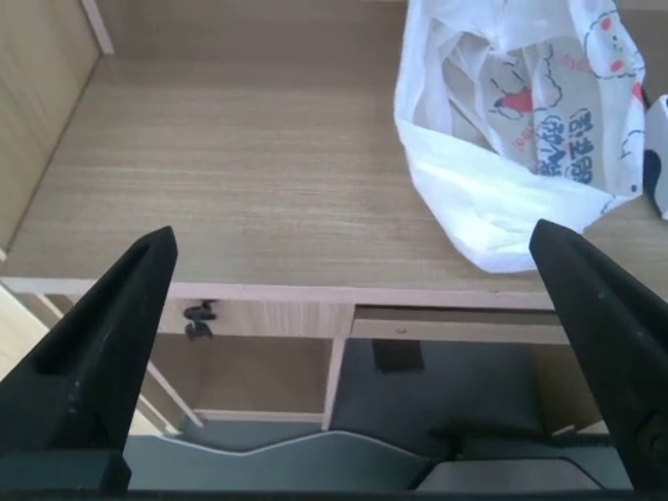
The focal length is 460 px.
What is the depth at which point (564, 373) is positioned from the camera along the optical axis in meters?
0.98

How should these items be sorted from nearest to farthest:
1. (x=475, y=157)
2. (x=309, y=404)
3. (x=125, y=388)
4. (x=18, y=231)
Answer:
(x=125, y=388)
(x=475, y=157)
(x=18, y=231)
(x=309, y=404)

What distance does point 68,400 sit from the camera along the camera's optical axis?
0.07 metres

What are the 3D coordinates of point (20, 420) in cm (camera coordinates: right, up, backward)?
(-5.0, -2.7, -6.9)

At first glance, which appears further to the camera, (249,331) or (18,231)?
(249,331)

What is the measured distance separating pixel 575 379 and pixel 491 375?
19.5 cm

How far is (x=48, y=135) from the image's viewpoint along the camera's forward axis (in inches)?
17.73

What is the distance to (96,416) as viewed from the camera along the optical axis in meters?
0.08

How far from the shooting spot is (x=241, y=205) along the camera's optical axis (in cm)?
43.5

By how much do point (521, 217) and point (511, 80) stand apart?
0.26 meters

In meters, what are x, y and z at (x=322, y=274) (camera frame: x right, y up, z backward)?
(-0.011, -0.022, -0.398)

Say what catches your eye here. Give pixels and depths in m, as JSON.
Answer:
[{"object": "bag", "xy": [518, 125], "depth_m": 0.521}]

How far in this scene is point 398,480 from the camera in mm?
960

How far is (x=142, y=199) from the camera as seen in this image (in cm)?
43.2

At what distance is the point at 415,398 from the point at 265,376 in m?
0.36

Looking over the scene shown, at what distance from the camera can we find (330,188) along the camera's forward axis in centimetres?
45.6

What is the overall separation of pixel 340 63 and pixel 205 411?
70.5cm

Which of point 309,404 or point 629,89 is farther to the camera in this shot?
point 309,404
